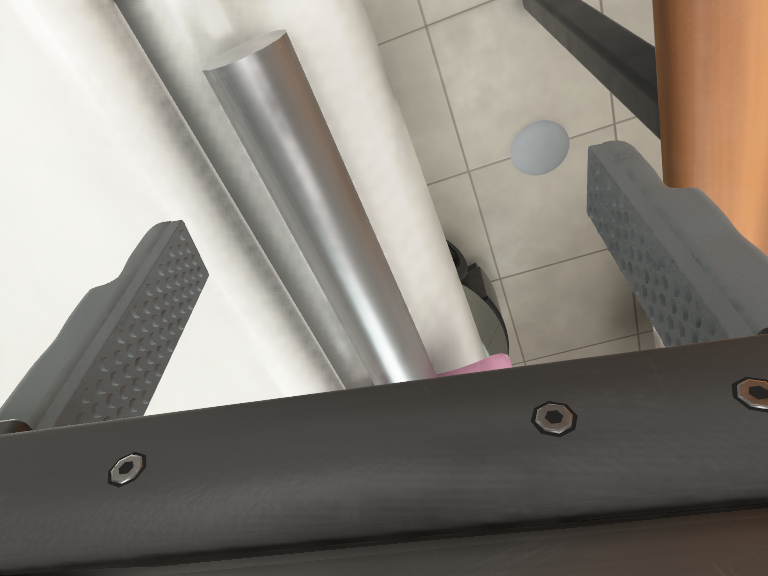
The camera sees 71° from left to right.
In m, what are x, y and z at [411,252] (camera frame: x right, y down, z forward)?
(0.015, -0.019, 0.292)

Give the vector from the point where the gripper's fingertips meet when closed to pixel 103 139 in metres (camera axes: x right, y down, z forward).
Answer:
(-0.096, -0.031, 0.034)

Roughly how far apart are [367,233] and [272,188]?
0.139 ft

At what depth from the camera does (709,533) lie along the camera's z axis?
0.05 metres

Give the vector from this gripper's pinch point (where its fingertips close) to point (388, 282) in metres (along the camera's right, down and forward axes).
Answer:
(0.002, 0.018, 0.085)

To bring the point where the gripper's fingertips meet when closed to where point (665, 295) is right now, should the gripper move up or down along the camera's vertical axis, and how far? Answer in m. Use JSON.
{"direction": "down", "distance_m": 0.022}

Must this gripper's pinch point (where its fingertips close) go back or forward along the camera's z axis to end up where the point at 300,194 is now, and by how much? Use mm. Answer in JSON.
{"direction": "forward", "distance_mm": 50}

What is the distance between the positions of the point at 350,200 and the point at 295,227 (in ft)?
0.08

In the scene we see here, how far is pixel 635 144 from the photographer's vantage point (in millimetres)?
1110

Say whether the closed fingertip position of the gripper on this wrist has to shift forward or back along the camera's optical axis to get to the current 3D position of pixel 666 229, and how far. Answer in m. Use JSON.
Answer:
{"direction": "back", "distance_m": 0.048}

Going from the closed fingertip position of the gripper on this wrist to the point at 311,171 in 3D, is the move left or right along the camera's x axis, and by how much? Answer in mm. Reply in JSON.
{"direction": "left", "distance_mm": 26}

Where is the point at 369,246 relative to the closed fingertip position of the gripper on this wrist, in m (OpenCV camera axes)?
(-0.006, 0.003, 0.073)

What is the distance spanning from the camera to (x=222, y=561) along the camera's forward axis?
0.05m

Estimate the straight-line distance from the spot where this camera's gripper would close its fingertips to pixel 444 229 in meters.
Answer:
1.10

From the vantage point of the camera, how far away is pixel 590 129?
1091 millimetres

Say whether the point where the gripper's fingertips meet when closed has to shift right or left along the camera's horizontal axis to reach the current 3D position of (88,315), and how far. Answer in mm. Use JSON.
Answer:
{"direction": "left", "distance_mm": 65}

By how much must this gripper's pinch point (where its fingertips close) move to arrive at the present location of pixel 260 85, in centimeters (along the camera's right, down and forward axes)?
(-4.0, -4.6, 2.6)

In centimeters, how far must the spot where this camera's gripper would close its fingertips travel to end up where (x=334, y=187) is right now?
5.9

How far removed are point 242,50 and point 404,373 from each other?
0.506ft

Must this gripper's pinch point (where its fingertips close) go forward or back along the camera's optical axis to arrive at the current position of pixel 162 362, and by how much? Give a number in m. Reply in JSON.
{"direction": "back", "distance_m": 0.020}
